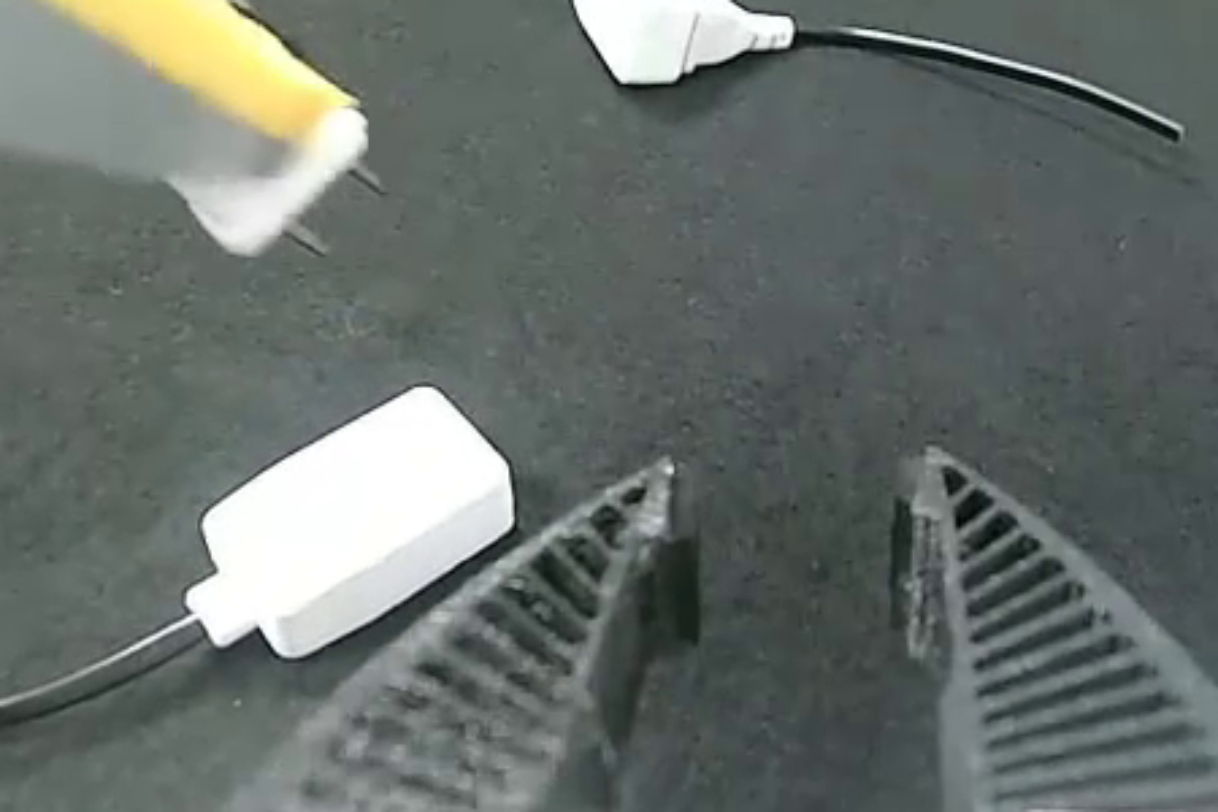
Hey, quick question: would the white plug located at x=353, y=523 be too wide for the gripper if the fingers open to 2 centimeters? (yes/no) yes
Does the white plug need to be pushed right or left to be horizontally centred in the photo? right
